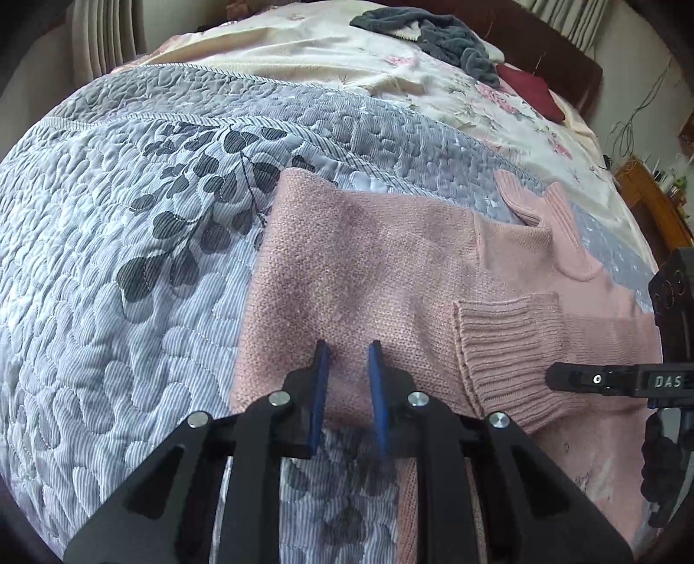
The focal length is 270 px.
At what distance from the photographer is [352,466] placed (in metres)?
0.106

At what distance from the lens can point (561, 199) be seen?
11.13 inches

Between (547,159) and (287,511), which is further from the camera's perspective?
(547,159)

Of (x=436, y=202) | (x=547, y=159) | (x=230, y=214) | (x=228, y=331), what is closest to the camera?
(x=228, y=331)

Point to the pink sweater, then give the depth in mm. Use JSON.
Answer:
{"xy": [369, 278], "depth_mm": 147}

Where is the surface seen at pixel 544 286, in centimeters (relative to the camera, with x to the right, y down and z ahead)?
(19.7, 0.1, 21.5)

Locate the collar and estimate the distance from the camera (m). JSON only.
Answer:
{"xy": [564, 234], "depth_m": 0.275}

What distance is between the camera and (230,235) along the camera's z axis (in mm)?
149

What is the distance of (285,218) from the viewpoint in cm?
13.5

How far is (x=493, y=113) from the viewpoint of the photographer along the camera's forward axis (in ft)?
1.508

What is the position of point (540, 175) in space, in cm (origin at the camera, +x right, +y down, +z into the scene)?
(32.9, -18.8, 34.0)

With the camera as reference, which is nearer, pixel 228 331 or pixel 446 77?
pixel 228 331

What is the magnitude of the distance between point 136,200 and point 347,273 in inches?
6.07

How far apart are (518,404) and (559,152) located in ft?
2.418

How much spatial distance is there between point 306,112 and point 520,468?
10.96 inches

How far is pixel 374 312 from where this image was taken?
13.6 centimetres

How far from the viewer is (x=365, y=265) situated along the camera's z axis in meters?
0.150

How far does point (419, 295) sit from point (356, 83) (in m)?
0.330

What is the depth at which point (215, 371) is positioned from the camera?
112 mm
